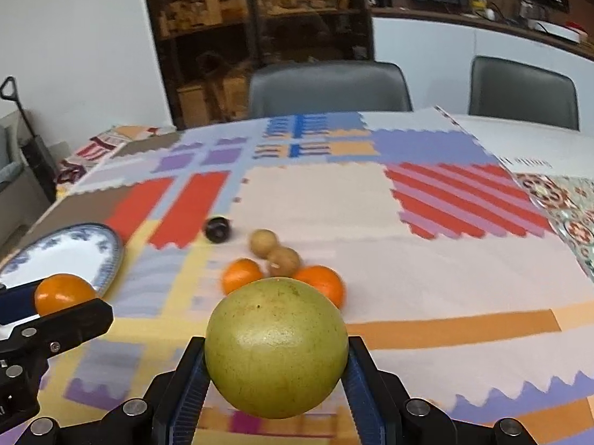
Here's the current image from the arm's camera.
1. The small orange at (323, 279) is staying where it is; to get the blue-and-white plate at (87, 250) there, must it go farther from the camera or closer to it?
Closer.
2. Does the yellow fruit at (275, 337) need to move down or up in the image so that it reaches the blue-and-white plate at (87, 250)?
Up.
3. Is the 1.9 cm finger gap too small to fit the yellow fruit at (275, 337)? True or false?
True.
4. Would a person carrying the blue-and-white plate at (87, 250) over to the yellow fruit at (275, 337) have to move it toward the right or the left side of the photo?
Right.
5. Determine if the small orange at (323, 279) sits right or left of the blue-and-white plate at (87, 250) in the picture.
Right.
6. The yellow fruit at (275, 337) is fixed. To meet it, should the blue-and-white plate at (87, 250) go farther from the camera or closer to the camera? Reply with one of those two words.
Closer.
